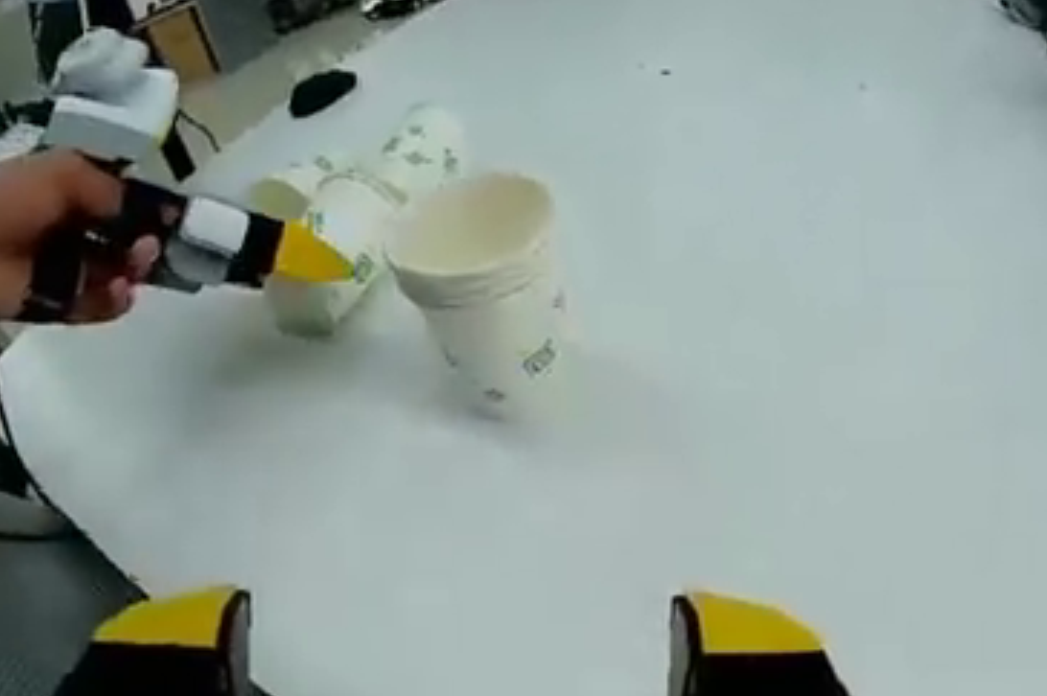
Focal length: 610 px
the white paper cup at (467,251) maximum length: 10.9 centimetres.
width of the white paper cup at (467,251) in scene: 5.7 centimetres.
